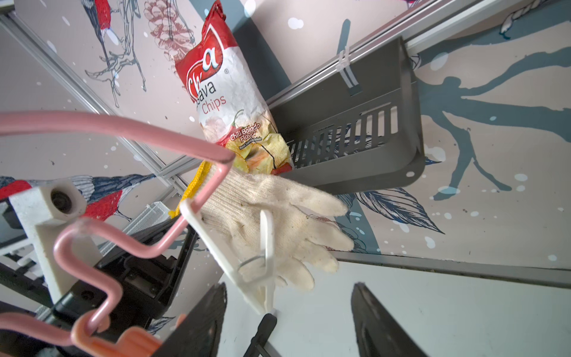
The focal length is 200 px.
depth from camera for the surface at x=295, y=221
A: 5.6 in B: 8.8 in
B
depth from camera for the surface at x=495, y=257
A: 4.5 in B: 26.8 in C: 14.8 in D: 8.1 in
C
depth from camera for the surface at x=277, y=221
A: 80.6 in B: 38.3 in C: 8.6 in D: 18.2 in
C
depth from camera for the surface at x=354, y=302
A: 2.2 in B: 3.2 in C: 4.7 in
B
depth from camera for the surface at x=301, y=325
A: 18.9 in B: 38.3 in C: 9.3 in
A
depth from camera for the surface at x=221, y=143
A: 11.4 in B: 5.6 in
A
